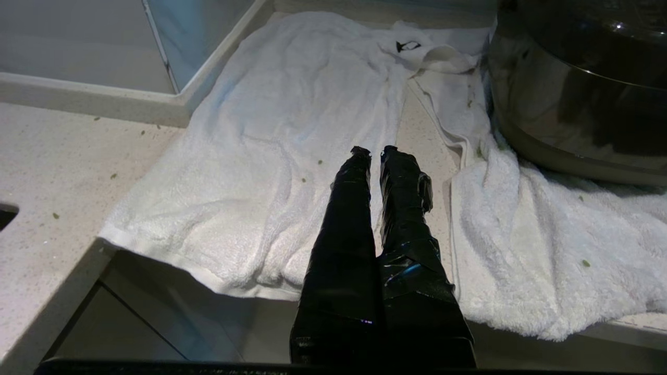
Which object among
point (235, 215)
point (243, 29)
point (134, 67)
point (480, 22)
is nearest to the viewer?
point (235, 215)

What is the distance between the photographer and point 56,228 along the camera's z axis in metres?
0.355

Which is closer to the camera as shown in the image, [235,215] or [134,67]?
[235,215]

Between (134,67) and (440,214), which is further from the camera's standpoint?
(134,67)

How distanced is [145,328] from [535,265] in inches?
20.32

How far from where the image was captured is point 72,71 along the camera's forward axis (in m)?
0.442

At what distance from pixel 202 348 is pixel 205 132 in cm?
48.5

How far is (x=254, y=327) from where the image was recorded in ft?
1.901

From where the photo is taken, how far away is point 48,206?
374 millimetres

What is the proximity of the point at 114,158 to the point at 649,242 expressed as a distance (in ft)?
2.040

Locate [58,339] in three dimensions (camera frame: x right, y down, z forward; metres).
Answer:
(-0.269, 0.144, 0.334)

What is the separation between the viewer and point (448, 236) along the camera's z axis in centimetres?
36.7

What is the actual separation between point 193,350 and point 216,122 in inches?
18.21

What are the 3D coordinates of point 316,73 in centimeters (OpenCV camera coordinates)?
(-2.7, -19.9, 56.1)

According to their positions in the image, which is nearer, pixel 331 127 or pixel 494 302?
pixel 494 302

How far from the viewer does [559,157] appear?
0.371 m

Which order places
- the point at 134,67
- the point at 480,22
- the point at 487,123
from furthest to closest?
the point at 480,22 > the point at 487,123 > the point at 134,67

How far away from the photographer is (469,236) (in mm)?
357

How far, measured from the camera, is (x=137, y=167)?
417mm

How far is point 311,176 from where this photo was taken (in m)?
0.409

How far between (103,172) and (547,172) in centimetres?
54.1

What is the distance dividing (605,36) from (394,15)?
18.63 inches

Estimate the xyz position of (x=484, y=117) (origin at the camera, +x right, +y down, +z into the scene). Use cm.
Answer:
(21.5, -10.8, 47.9)
